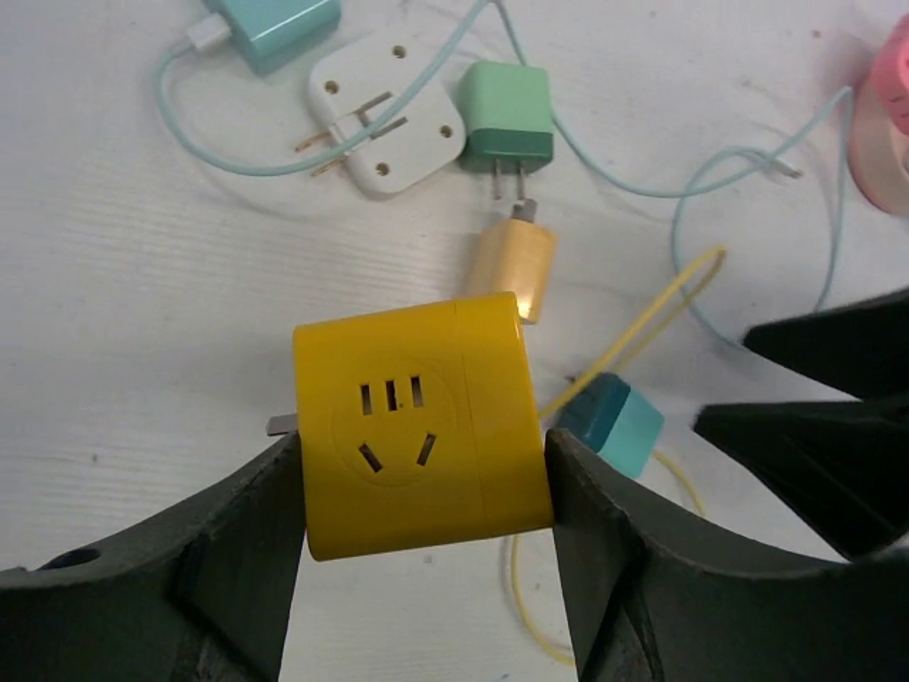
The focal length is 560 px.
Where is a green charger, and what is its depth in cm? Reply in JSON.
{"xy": [503, 98], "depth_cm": 25.2}
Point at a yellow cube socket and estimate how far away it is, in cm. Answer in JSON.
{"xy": [418, 412], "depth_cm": 13.0}
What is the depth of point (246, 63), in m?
0.24
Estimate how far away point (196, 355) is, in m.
0.24
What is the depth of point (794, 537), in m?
0.36
